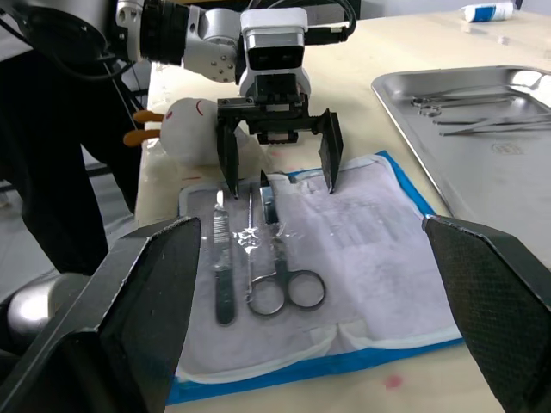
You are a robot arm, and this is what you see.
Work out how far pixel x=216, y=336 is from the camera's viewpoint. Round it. 7in
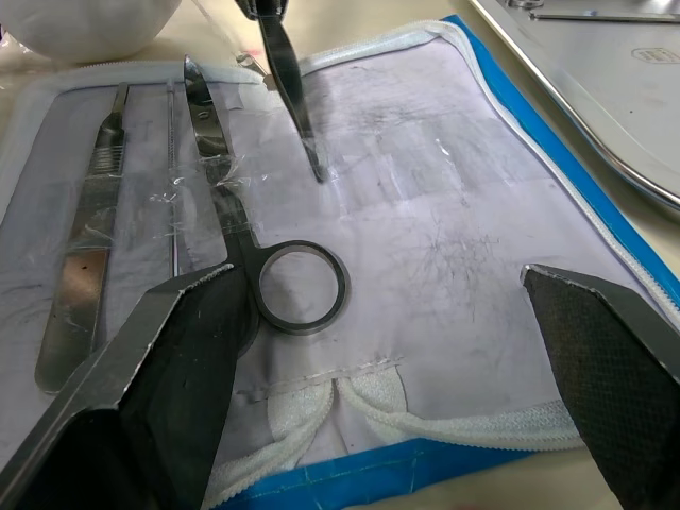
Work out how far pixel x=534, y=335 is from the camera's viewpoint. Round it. 4in
